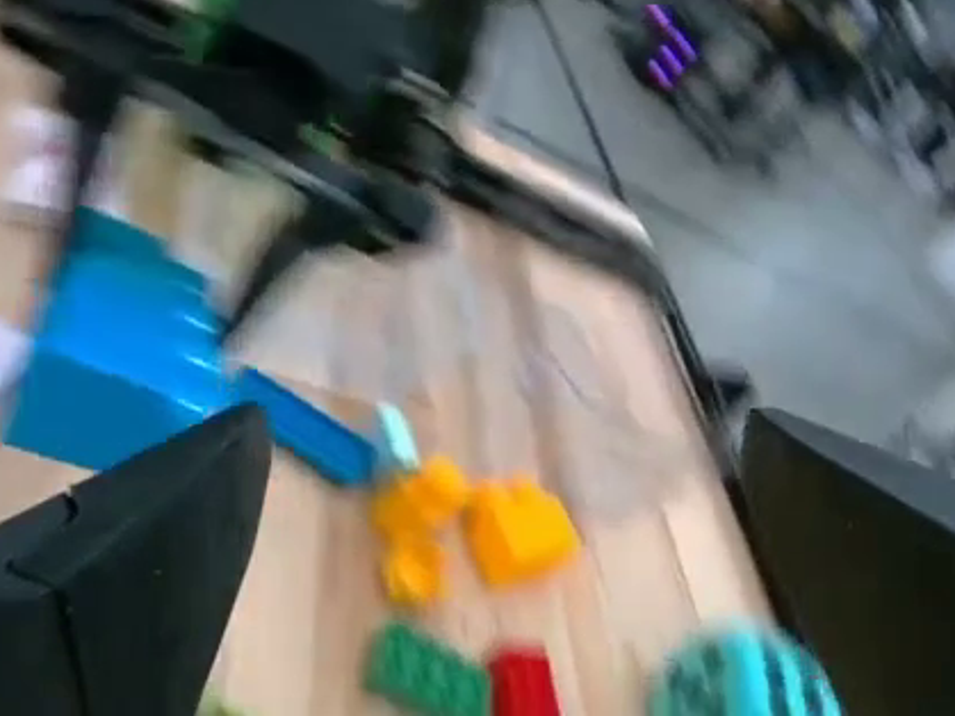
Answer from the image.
<question>need the TCP aimed at the green brick @ (422, 673), camera frame up or down?</question>
<answer>down</answer>
<question>Operator question: is the green brick @ (422, 673) to the gripper's left in this view? Yes or no?</question>
<answer>yes</answer>
<question>After a 40 cm push forward along its pointing axis, is the end effector still shy of the green brick @ (422, 673)? Yes or no?</question>
<answer>no</answer>
